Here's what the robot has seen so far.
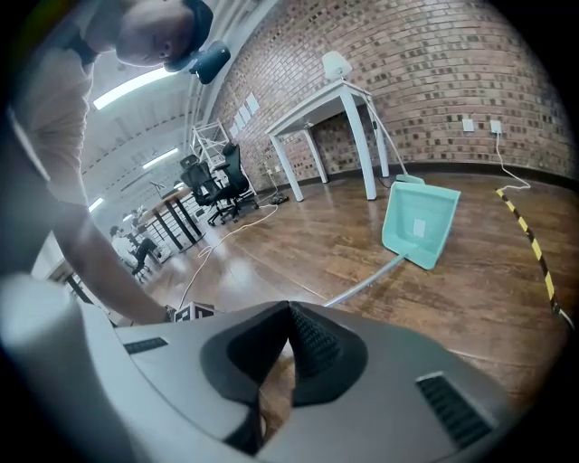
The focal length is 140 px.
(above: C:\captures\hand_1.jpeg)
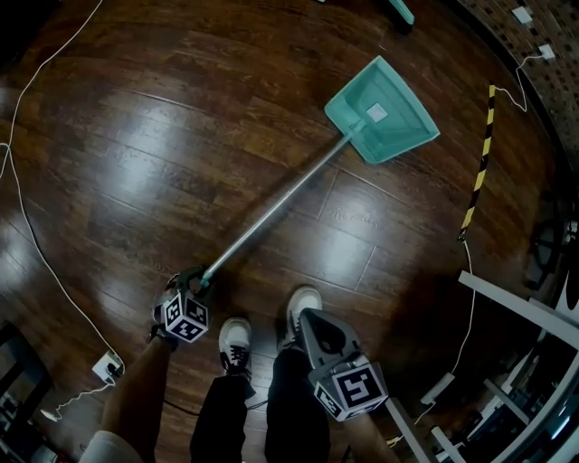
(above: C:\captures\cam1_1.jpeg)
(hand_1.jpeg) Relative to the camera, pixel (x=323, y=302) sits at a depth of 0.41 m.
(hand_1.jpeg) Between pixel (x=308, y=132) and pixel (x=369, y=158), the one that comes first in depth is pixel (x=369, y=158).
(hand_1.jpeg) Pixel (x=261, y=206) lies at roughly 1.91 m from the camera.
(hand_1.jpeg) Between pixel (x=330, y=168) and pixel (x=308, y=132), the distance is 0.48 m.
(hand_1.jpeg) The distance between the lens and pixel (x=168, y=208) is 1.53 m.
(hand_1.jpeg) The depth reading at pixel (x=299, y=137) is 1.46 m.
